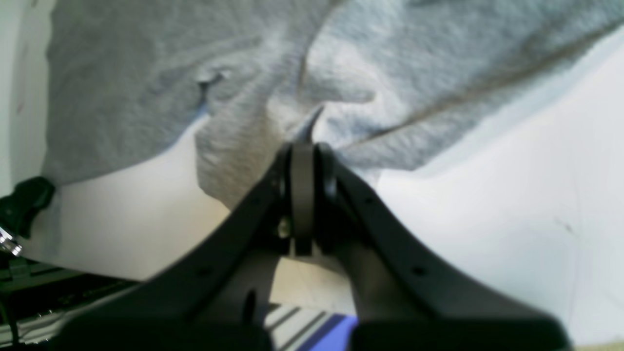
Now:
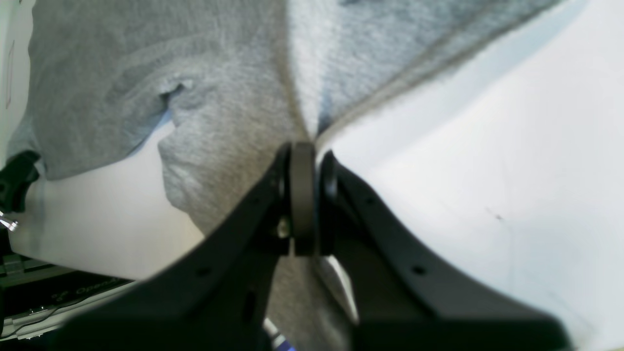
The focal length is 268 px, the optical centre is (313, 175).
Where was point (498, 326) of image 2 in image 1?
on the gripper
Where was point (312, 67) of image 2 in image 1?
[359, 70]
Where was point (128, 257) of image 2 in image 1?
[153, 259]
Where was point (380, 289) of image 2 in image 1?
on the gripper
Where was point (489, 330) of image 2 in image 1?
on the gripper
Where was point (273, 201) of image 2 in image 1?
on the gripper
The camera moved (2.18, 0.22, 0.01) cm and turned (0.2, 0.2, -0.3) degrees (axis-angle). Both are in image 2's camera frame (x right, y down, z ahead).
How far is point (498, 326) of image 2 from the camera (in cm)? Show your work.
Match in image 1: it moves with the camera, so can't triangulate
Depth by eye ≈ 3.9 cm
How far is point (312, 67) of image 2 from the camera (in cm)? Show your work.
Match in image 1: (359, 70)
Lens distortion: small
Corrected for the turn = (359, 70) rotated by (-0.2, -0.2, 0.3) degrees = (359, 71)
Parallax in x = 359 − 312 = 47 px
Pixels from centre = 359 − 313 = 46 px
Depth = (focal length × move right − pixels from centre × move ahead) / parallax = (268 × 2.18 − 46 × 0.01) / 47 = (584.24 − 0.46) / 47 = 583.78 / 47 = 12.4 cm
